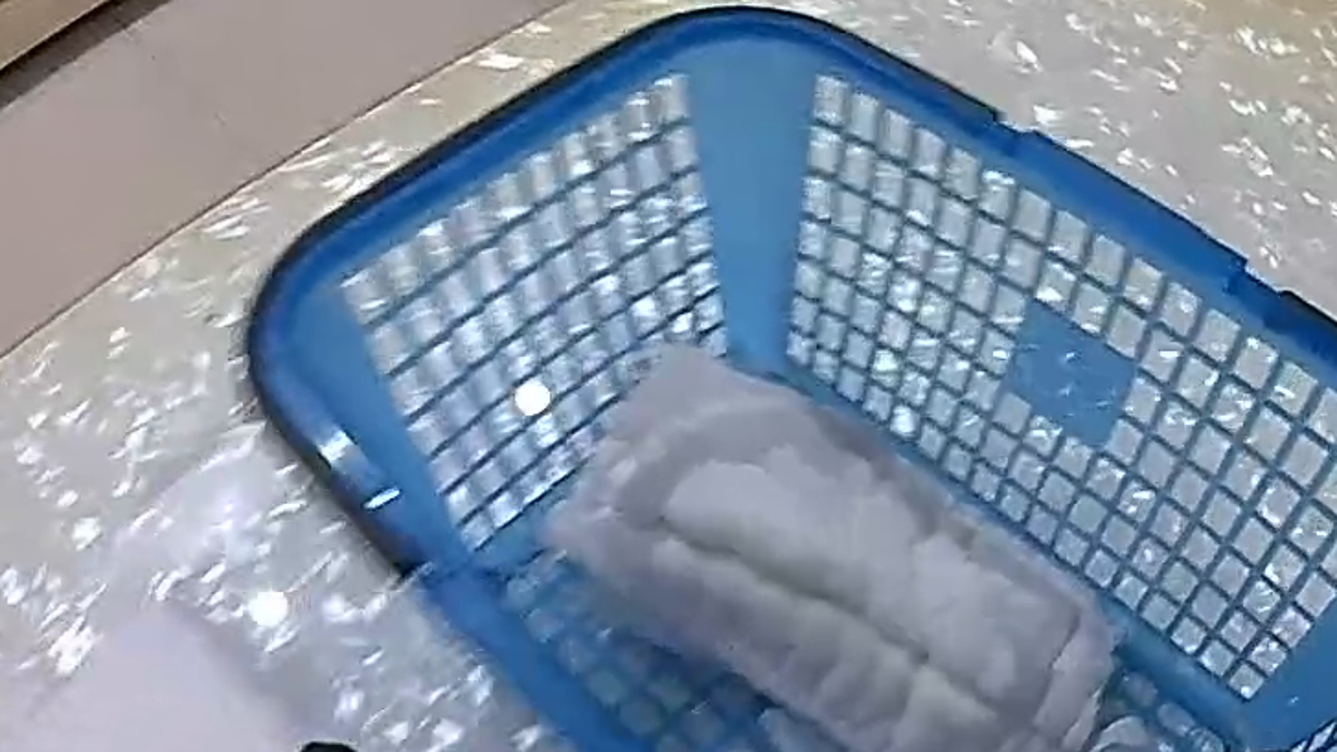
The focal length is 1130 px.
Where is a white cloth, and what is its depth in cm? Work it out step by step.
Position in the image: (747, 524)
Endpoints: (599, 438), (1091, 729)
Size in the image = √((1091 − 599)² + (729 − 438)²) = 572 px
Real size ≈ 15.7 cm
Distance from the camera = focal length × real size / size in the image = 1130 × 15.7 / 572 = 31.0 cm
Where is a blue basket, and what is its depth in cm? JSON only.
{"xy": [1308, 548], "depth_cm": 26.2}
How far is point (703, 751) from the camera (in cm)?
30.9
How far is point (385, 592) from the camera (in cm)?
34.6
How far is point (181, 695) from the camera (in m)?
0.286
